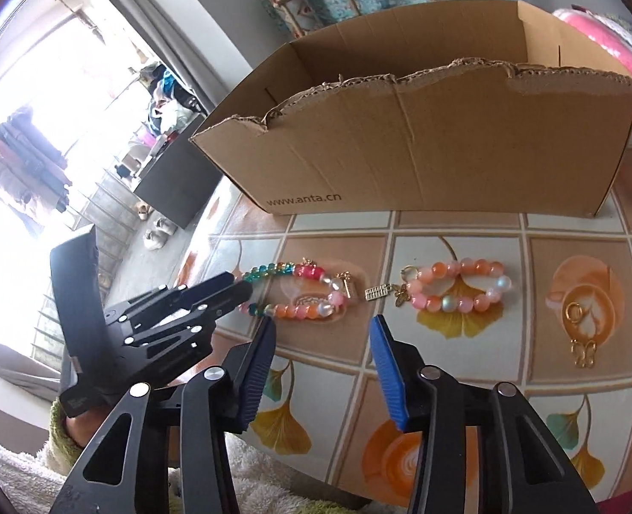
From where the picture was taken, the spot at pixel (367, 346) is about 15.8 centimetres away.
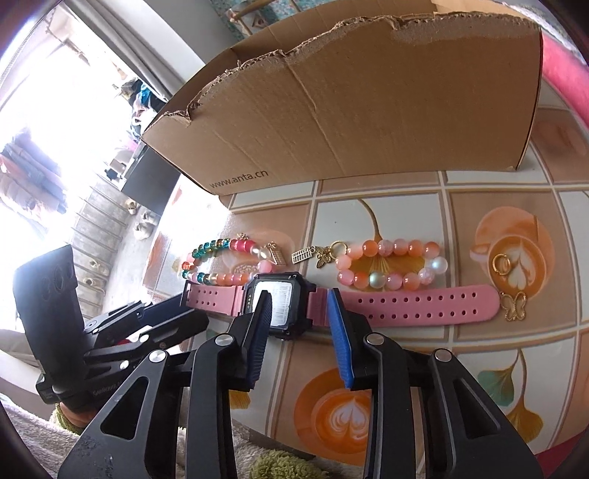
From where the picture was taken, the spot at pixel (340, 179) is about 16.3 centimetres away.
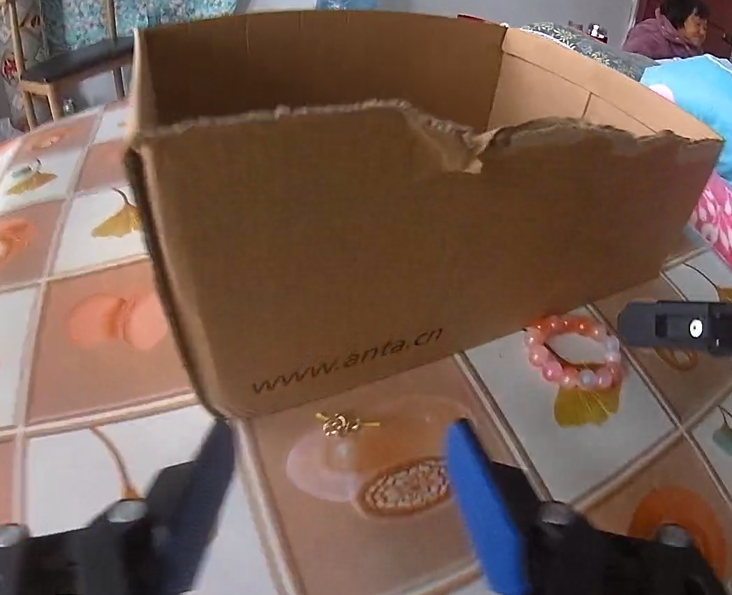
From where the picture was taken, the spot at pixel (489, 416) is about 16.7 centimetres away.
